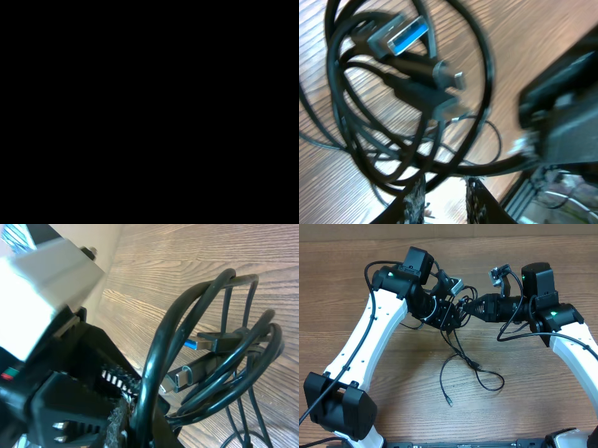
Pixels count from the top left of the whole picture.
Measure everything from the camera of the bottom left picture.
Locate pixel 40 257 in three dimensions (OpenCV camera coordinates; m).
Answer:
(-0.044, -0.031, 0.078)

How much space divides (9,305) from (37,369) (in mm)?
44

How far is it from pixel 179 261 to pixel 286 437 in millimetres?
399

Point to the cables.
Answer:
(207, 367)

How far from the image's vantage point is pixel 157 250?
23.03 inches

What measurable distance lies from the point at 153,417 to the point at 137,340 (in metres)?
0.498

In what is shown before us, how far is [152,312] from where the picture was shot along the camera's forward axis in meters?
0.535

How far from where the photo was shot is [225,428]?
312mm

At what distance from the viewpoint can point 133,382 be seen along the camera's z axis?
5.44 inches

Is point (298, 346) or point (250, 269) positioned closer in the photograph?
point (298, 346)

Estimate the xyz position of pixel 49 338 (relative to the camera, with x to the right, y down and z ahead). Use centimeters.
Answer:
(-6.3, 0.2, 12.5)

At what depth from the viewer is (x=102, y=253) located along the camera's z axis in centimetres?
86.3

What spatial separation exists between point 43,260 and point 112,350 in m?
0.076

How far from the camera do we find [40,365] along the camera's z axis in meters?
0.112

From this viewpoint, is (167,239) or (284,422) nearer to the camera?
(284,422)

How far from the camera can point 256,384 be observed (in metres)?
0.289

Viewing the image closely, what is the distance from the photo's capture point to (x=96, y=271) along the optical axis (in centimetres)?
9.7

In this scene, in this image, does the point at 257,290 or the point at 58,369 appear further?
the point at 257,290
